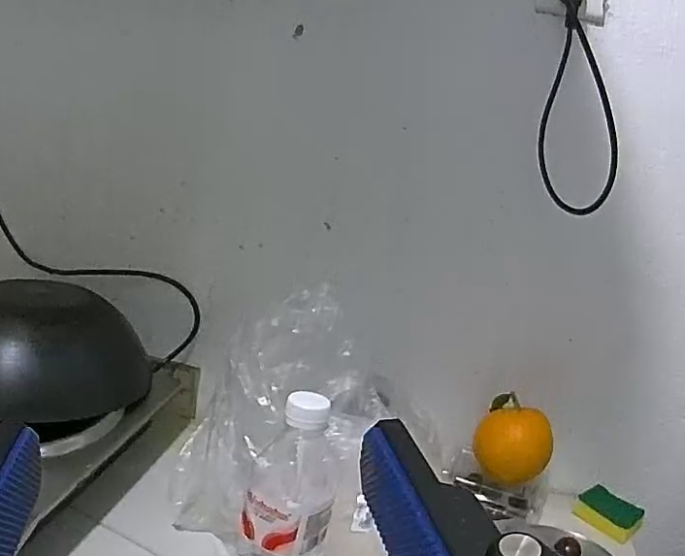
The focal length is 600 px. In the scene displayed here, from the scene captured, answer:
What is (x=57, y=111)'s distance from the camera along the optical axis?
0.77 m

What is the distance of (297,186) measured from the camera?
2.418 ft

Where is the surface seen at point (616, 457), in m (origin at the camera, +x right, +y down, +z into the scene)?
(0.383, 0.236, 0.727)

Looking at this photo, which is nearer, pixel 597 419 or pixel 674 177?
pixel 674 177

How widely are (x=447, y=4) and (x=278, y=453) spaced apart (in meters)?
0.54

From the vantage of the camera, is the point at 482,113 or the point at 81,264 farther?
the point at 81,264

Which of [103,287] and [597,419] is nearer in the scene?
[597,419]

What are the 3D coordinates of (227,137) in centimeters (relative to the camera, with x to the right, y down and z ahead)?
(-14.3, -18.0, 73.9)

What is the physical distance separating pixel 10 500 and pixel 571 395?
2.425 ft

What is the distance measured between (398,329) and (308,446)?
0.34 meters

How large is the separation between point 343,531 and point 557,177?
18.09 inches

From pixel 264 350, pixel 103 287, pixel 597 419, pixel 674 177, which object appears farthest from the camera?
pixel 103 287

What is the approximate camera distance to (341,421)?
54.8 centimetres

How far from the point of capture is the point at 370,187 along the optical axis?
0.72 metres

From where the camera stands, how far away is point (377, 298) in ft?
2.45

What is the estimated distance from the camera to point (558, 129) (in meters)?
0.67

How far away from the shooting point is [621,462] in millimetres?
727

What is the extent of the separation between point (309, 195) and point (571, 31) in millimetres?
381

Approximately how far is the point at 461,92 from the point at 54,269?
62.7cm

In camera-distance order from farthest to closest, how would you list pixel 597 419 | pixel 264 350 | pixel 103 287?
pixel 103 287, pixel 597 419, pixel 264 350

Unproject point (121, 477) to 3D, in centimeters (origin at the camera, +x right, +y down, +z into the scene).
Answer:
(-25.1, 23.8, 64.0)

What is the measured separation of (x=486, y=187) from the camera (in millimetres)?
697

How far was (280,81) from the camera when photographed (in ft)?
2.34
